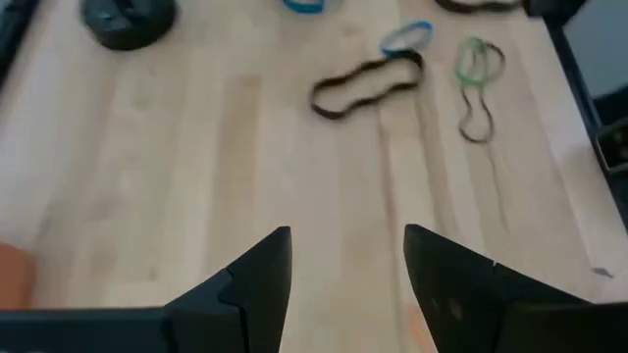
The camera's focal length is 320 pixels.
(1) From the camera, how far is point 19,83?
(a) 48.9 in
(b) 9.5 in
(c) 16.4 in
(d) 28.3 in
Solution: (c)
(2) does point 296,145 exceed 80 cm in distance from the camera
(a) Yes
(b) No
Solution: (b)
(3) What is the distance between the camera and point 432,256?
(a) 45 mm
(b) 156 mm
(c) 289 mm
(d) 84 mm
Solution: (d)
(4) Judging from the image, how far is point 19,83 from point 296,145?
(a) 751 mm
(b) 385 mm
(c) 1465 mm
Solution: (b)
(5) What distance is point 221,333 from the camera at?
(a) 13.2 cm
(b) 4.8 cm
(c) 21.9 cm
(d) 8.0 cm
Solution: (b)
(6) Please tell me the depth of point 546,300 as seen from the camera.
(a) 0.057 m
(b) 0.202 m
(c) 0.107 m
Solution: (a)
